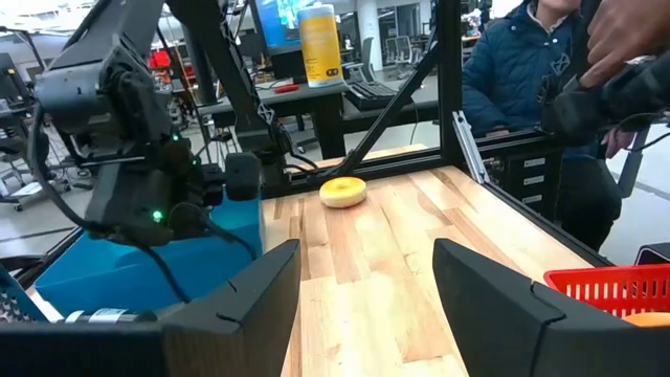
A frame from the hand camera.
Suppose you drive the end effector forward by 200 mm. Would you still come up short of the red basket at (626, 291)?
no

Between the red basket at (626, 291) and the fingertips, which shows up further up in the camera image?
the fingertips

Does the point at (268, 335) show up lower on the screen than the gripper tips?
yes

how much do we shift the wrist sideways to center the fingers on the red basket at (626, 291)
22.2 cm right

